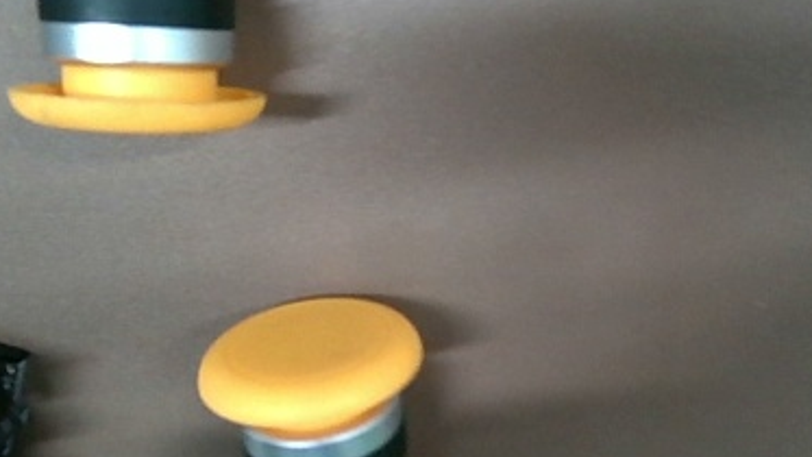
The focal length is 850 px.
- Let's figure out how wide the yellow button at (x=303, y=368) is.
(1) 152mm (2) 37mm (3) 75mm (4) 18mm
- 2
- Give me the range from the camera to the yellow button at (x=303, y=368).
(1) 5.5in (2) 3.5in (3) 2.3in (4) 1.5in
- 1
